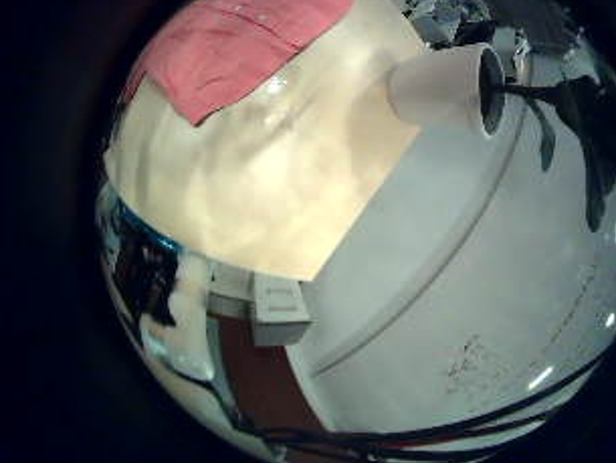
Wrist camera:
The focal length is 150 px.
In terms of distance to the camera, which is greater: pixel (326, 114) or pixel (259, 178)?
Answer: pixel (259, 178)
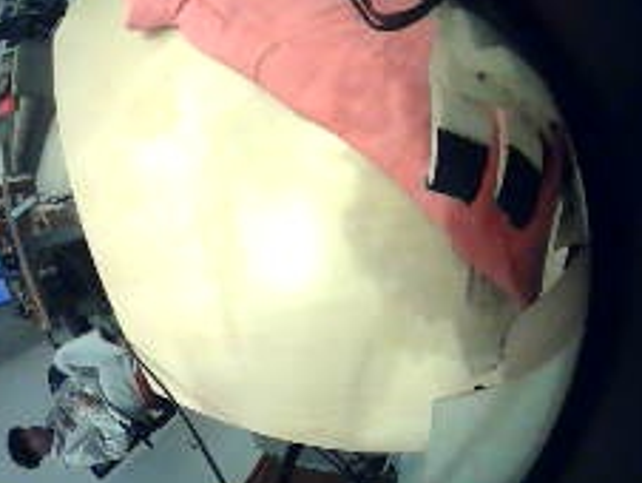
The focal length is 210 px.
In terms of distance to the camera, which is greater: pixel (21, 342) or pixel (353, 367)?
Answer: pixel (21, 342)
